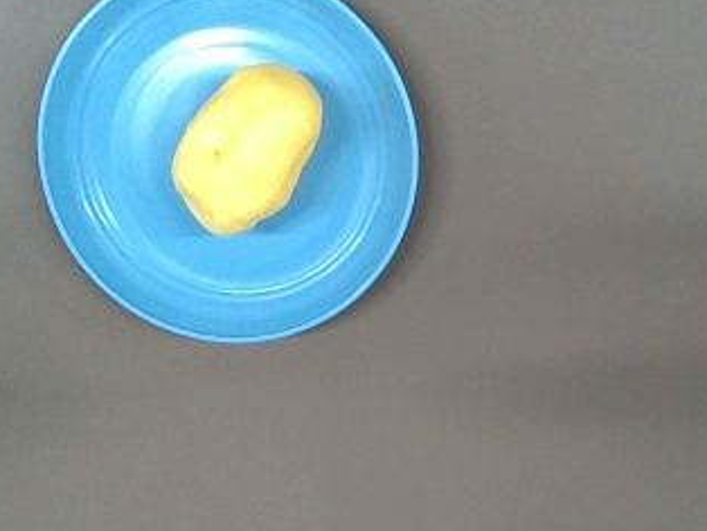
Estimate the distance between the camera and pixel (462, 3). [mm]
Roughly 457 mm from the viewpoint.
Quick one: depth of pixel (534, 196), in mm?
Close to 478 mm.
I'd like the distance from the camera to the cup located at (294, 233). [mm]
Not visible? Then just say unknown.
unknown
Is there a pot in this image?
Nope.
